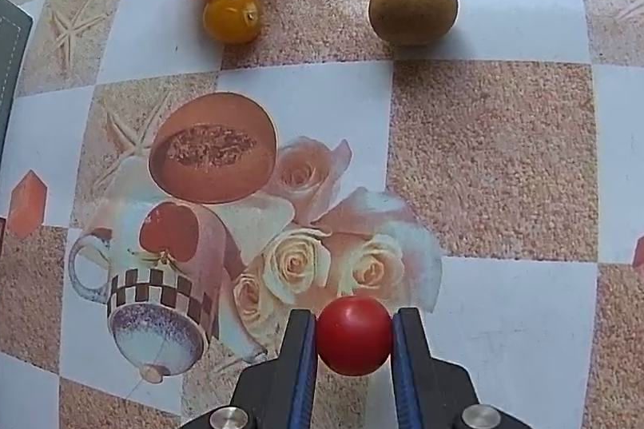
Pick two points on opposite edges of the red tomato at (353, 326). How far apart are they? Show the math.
True size ~ 2.0 cm
Endpoints: (353, 296), (353, 375)
Apparent size = 375 - 296 = 79 px
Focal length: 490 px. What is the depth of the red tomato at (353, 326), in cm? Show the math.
Depth = focal length * true size / apparent size = 490 * 2.0 / 79 = 12.4 cm
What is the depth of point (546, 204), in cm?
13.7
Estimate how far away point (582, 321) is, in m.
0.13
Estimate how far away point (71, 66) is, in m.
0.20
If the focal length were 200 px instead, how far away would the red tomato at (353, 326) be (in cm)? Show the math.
Depth = focal length * true size / apparent size = 200 * 2.0 / 79 = 5.1 cm
